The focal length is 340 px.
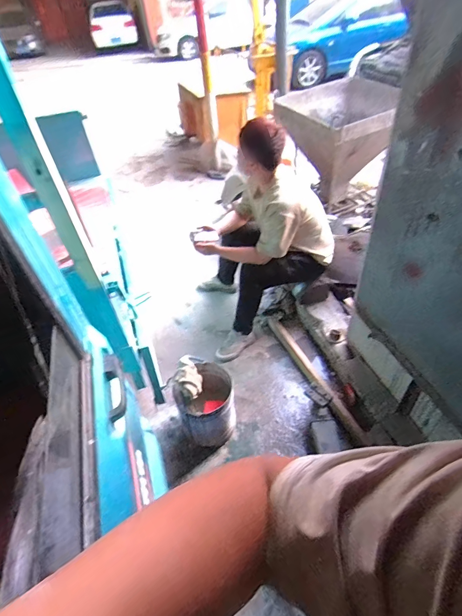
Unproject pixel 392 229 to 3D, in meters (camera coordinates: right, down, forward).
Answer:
(0.600, -0.293, 1.258)

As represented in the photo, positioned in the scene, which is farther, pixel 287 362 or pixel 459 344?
pixel 287 362

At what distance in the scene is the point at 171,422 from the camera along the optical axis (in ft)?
5.95

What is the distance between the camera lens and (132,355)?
124.3 cm

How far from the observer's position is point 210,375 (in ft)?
5.21

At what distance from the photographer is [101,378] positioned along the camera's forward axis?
807 millimetres

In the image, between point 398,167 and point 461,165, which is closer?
point 461,165

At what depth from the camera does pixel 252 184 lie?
185.6 cm

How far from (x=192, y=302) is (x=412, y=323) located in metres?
1.45

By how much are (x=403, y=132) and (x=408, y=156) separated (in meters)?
0.08

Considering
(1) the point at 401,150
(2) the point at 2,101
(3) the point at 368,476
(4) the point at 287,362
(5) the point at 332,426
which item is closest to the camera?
(3) the point at 368,476

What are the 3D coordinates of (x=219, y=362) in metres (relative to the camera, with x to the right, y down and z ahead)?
(-0.074, 0.339, 2.106)

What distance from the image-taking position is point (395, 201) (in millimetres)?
1203

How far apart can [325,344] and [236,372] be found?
1.819 ft

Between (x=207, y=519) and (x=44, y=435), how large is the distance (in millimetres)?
439

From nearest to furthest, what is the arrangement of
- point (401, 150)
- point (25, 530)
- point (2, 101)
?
point (25, 530)
point (2, 101)
point (401, 150)

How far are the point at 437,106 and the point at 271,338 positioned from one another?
148.4 centimetres

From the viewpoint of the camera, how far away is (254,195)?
1874mm

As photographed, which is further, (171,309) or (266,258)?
(171,309)

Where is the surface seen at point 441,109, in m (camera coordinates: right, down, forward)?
(0.553, -0.521, 0.888)

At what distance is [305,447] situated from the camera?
5.407 ft

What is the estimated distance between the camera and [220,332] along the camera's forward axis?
2371mm

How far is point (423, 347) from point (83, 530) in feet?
4.09
